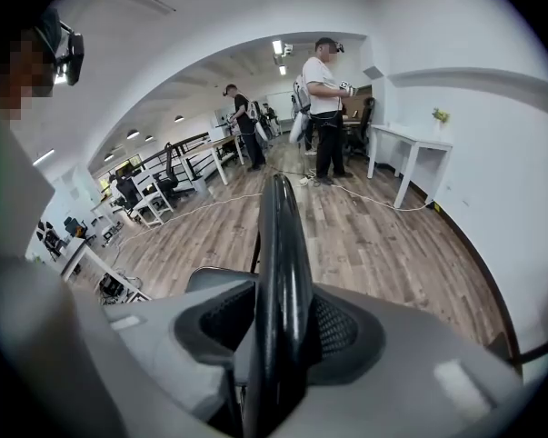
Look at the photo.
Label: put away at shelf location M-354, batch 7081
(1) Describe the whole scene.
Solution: This is a wide, fisheye view of a bright room with white walls and a wood-look floor. Two people in dark caps stand near the middle, with desks and chairs to the left and a small white table against the wall on the right. A dark gripper part fills the bottom centre of the view.
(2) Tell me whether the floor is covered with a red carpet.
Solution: No, it isn't.
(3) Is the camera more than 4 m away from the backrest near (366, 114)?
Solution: no
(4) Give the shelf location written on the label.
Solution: M-354
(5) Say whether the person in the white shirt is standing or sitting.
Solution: The person in the white shirt is standing.
